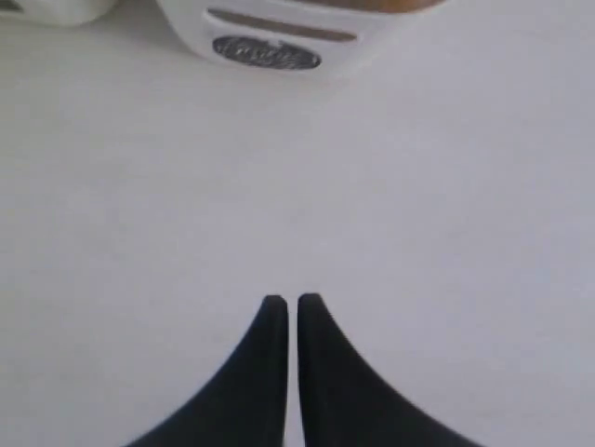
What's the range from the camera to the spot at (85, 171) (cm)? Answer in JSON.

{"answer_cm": 32}

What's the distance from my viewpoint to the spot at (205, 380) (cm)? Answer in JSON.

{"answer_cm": 33}

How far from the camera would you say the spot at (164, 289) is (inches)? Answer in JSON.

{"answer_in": 13}

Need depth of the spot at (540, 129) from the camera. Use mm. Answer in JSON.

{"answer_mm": 361}

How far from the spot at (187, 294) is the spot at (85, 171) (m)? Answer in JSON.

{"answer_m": 0.11}

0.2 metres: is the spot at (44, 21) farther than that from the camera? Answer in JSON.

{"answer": true}

